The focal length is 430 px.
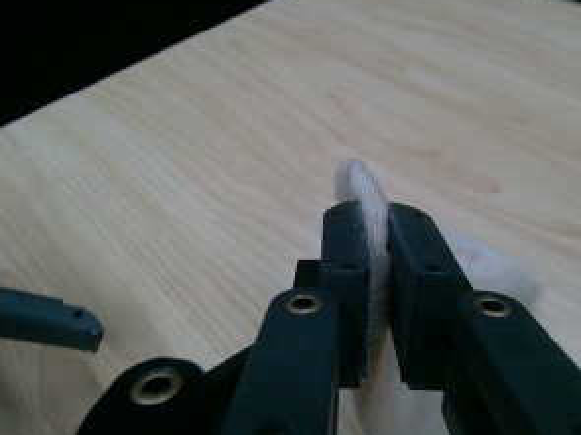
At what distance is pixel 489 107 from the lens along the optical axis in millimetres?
276

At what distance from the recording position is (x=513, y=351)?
58mm

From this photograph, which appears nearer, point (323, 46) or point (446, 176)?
point (446, 176)

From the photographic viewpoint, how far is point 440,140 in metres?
0.26

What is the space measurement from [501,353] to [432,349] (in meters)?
0.02

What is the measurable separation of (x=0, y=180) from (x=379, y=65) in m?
0.27

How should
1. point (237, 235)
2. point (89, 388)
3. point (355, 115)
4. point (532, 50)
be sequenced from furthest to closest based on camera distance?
point (532, 50)
point (355, 115)
point (237, 235)
point (89, 388)

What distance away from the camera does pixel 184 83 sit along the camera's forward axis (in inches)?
13.46

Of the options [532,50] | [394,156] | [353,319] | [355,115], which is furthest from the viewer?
[532,50]

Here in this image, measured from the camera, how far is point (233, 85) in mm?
330

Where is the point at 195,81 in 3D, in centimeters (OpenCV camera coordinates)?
(-7.1, -10.5, 34.1)

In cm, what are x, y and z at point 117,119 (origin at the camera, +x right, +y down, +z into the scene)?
(-12.3, -7.1, 32.3)

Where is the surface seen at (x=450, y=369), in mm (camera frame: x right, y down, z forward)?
(29, 28, 75)

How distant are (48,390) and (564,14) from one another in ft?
1.44

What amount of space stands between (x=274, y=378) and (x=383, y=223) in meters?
0.06

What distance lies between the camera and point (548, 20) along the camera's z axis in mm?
335

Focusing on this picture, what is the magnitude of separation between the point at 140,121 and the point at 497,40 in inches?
11.03

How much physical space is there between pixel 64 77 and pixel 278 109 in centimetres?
23.7

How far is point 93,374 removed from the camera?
0.20m

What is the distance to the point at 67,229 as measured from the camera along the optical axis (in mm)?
259

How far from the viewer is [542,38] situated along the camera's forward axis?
32.0 centimetres

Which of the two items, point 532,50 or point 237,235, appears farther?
point 532,50

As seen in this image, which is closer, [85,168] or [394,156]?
[394,156]
